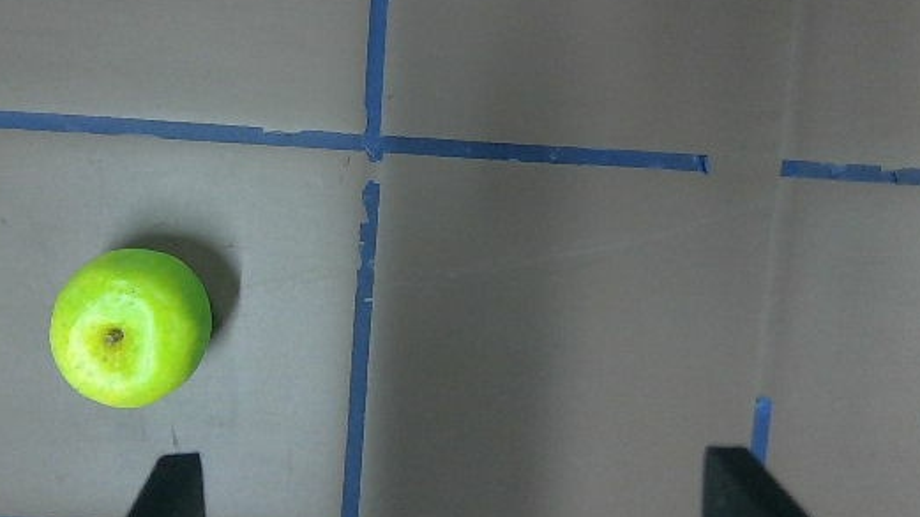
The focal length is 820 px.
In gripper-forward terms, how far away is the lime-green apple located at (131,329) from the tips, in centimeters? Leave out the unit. 24.7
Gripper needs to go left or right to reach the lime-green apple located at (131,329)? left
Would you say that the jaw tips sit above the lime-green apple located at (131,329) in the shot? no
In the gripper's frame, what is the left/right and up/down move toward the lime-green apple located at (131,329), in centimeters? left: 14.2 / down: 4.9
